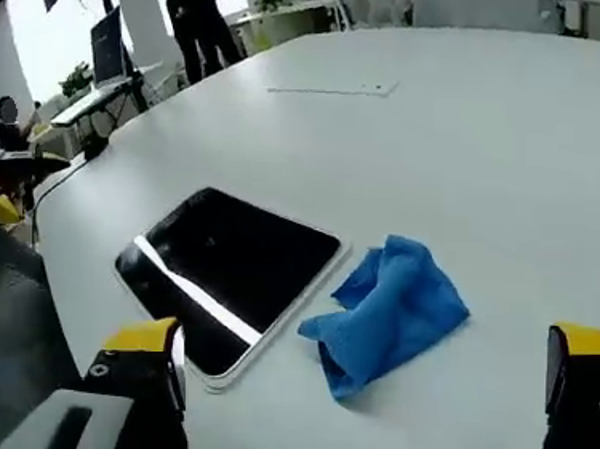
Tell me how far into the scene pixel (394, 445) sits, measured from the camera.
0.158 m.
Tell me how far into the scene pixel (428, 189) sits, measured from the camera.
0.317 m.
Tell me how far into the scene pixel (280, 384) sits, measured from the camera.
0.209 m.
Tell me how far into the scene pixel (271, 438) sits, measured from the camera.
0.180 m.
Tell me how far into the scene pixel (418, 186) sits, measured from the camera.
0.325 m.
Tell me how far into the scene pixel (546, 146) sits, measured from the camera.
0.312 m.
